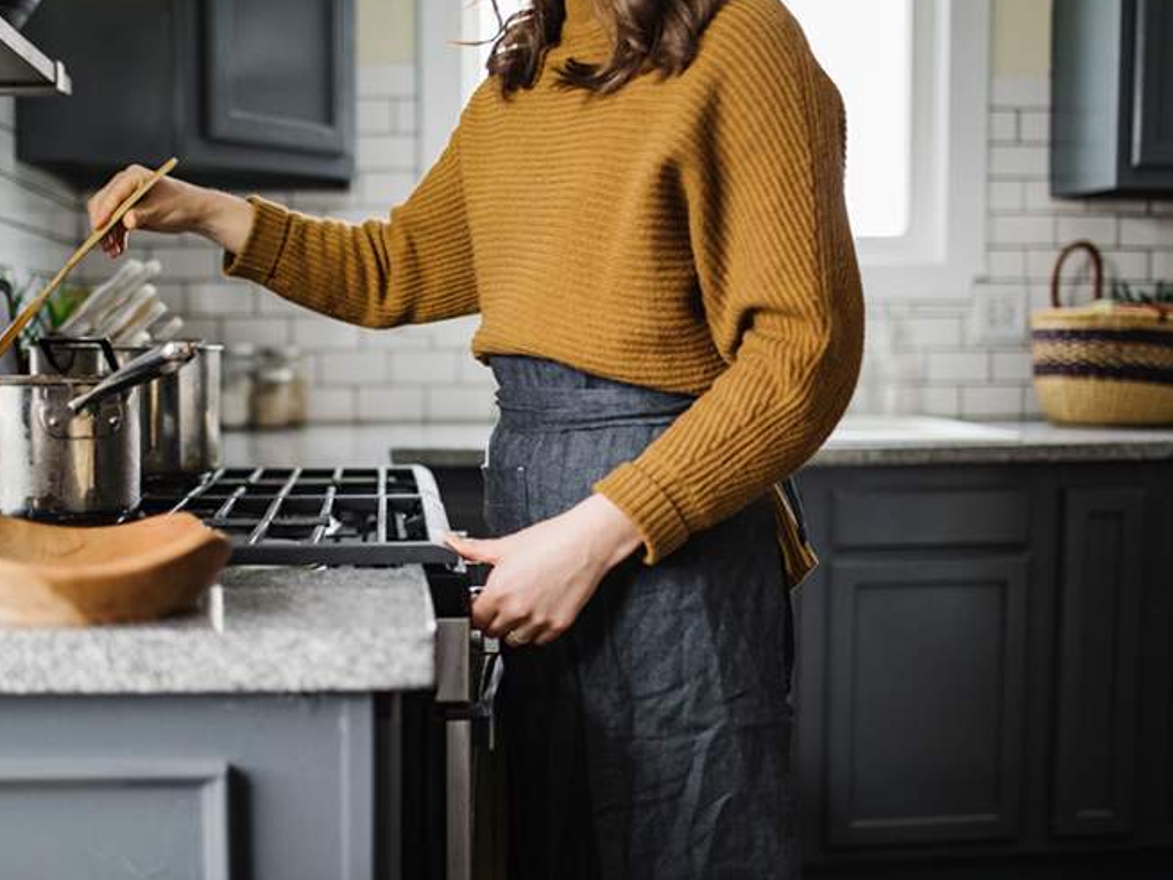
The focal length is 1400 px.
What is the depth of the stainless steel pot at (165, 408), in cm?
173.6
